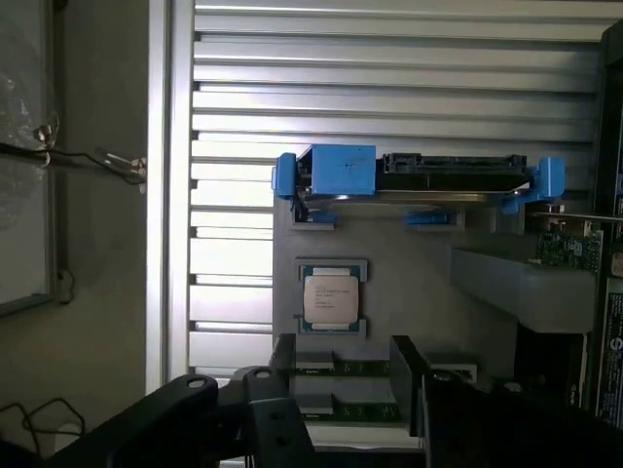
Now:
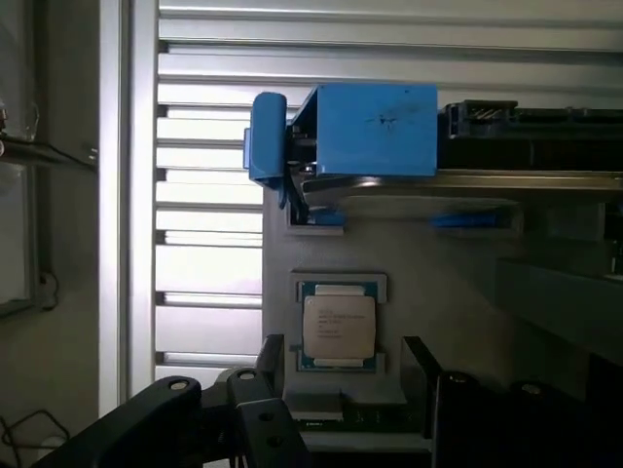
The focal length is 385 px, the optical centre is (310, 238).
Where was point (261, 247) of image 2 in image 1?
[272, 239]
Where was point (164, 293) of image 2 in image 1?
[195, 275]
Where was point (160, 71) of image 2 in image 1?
[194, 105]
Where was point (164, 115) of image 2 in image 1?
[197, 138]
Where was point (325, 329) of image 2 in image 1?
[321, 300]
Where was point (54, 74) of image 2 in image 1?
[71, 84]
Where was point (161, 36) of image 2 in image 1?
[195, 78]
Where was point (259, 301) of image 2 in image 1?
[270, 281]
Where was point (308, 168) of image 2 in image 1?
[306, 189]
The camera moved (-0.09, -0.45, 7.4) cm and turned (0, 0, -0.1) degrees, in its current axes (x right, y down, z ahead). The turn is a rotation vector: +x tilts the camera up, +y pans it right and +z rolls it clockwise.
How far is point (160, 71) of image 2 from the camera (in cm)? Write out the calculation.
Match in image 1: (194, 105)
Lens distortion: small
Corrected for the turn = (194, 105) rotated by (0, 0, 0.1) degrees = (194, 105)
Disparity in x = 194 - 160 = 34 px
Pixels from centre = 194 - 310 = -116 px
Depth = (focal length * move right - pixels from centre * move ahead) / disparity = (385 * (-0.09) - (-116) * 7.4) / 34 = (-34.65 - (-858.4)) / 34 = 823.75 / 34 = 24.2 cm
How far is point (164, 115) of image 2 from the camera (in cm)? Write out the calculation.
Match in image 1: (197, 138)
Lens distortion: small
Corrected for the turn = (197, 138) rotated by (0, 0, 0.1) degrees = (197, 138)
Disparity in x = 197 - 164 = 33 px
Pixels from centre = 197 - 310 = -113 px
Depth = (focal length * move right - pixels from centre * move ahead) / disparity = (385 * (-0.09) - (-113) * 7.4) / 33 = (-34.65 - (-836.2)) / 33 = 801.55 / 33 = 24.3 cm
